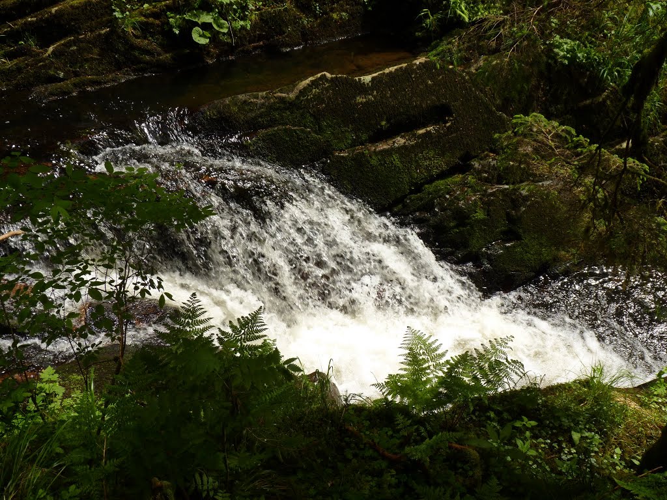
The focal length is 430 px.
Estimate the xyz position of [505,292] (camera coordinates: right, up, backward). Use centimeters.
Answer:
(233, -58, -584)

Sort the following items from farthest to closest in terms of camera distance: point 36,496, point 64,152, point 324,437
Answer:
point 64,152
point 324,437
point 36,496

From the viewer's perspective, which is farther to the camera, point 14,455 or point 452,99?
point 452,99

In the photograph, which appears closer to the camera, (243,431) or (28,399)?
(243,431)

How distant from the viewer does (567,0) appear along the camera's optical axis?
2961mm

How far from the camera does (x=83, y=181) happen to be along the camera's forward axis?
218cm

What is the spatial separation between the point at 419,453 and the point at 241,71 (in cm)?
825

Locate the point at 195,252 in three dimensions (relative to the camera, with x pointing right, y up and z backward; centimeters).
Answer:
(-166, -3, -516)

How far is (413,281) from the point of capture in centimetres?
571

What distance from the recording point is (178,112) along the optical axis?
6.60 meters

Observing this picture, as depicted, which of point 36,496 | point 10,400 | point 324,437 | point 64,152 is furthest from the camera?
point 64,152

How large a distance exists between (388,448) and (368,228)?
391 cm

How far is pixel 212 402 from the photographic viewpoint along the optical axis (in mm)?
1792

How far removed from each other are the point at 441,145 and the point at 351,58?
382cm

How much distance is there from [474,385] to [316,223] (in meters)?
3.52

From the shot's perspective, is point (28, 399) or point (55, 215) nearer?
point (55, 215)

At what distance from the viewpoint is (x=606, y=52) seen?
537cm

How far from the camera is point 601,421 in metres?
3.06

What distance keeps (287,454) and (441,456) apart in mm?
823

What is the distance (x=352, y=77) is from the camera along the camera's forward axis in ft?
21.0

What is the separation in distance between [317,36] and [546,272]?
295 inches

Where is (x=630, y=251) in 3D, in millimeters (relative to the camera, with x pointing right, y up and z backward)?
(2437, -13, -3545)

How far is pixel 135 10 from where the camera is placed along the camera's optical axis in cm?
857
